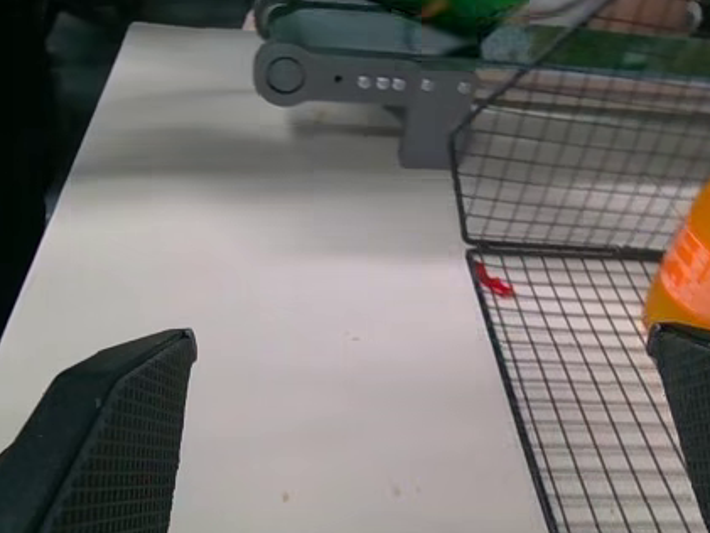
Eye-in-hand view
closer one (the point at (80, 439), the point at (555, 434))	the point at (80, 439)
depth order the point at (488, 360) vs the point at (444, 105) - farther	the point at (444, 105)
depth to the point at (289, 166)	43.3 cm
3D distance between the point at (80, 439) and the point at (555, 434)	24.7 cm
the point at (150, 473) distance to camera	8.0 cm
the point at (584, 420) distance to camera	28.6 cm
